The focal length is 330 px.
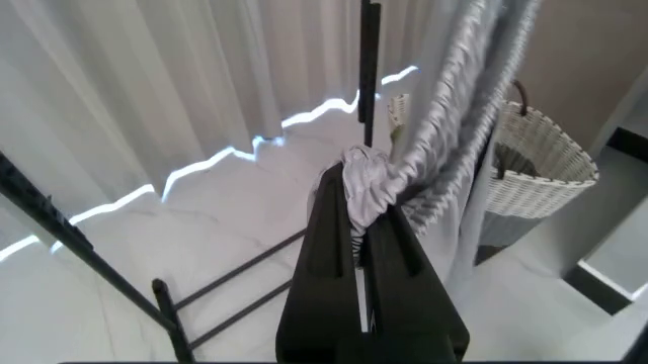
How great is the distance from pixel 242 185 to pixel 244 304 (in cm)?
50.9

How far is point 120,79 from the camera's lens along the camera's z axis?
1.05 meters

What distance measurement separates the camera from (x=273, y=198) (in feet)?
4.28

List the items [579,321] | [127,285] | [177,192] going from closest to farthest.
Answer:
[127,285] → [579,321] → [177,192]

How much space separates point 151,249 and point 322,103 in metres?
1.00

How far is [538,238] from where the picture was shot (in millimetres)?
1123

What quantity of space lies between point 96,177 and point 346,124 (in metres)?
1.06

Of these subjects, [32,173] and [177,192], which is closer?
[32,173]

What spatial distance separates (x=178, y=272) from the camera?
108.9 cm

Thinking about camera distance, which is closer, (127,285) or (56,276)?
(127,285)

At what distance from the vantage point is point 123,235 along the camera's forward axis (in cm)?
119.4

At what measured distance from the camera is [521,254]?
1084 millimetres

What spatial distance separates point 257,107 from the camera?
140.5cm

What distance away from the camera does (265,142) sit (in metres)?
1.52

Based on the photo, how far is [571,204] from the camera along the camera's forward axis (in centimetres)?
121.5

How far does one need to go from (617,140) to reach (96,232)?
2.13m

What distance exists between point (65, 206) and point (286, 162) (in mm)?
833

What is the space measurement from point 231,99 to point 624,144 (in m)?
1.63

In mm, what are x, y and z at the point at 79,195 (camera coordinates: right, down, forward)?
(-883, 47, 1172)

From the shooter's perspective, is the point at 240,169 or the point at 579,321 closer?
the point at 579,321

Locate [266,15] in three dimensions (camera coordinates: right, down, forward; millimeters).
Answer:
(-211, -619, 1213)

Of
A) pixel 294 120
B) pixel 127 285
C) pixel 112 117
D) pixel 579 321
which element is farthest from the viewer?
pixel 294 120

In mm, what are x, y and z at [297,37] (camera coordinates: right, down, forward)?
(-110, -596, 1352)
